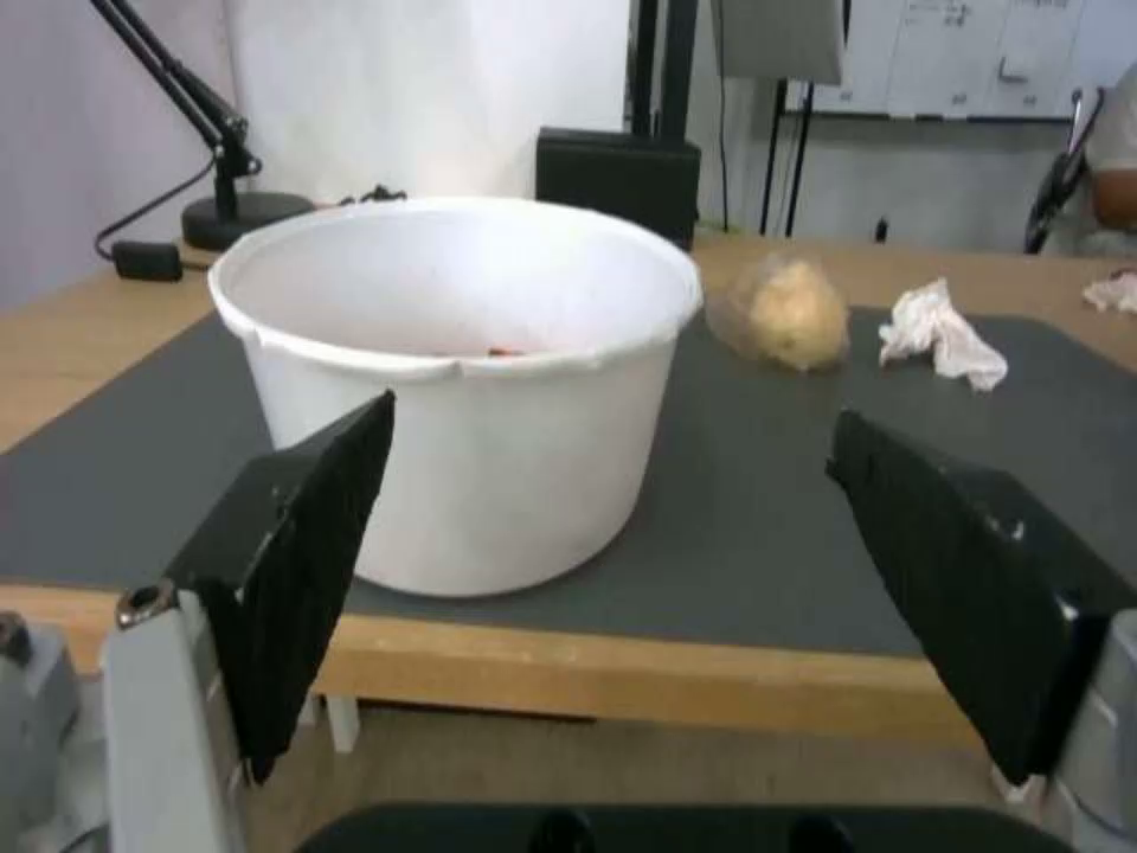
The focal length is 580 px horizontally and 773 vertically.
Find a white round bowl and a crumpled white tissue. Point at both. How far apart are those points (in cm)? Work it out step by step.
White round bowl: pixel (468, 378), depth ≈ 19.6 cm
Crumpled white tissue: pixel (938, 333), depth ≈ 46.2 cm
Difference in the image plane ≈ 33.7 cm
Depth difference = 46.2 - 19.6 = 26.6 cm
Distance = sqrt(difference in the image plane^2 + depth difference^2) = sqrt(33.7^2 + 26.6^2) = 42.9 cm
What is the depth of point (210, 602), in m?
0.075
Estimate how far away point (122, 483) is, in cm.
29.5
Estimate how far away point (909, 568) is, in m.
0.101
